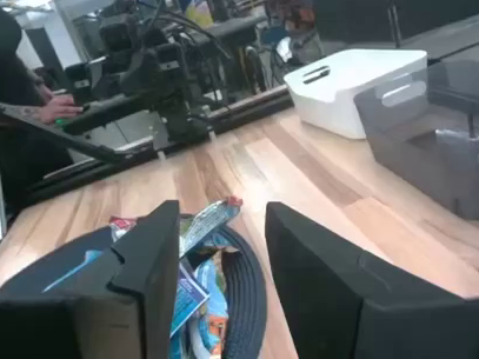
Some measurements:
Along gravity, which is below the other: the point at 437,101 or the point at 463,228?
The point at 463,228
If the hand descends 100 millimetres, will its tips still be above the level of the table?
Yes
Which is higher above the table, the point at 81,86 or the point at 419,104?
The point at 81,86
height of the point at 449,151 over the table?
Roughly 71 millimetres
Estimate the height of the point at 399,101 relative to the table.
Roughly 54 millimetres
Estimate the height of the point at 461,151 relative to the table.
Roughly 73 millimetres
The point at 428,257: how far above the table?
Roughly 0 millimetres
